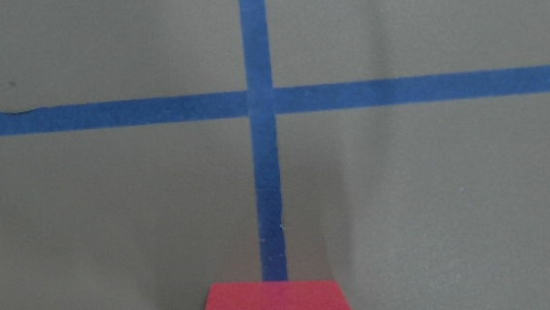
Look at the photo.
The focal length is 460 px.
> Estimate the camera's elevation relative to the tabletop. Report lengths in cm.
17.6 centimetres
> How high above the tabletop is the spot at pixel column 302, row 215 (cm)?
0.0 centimetres
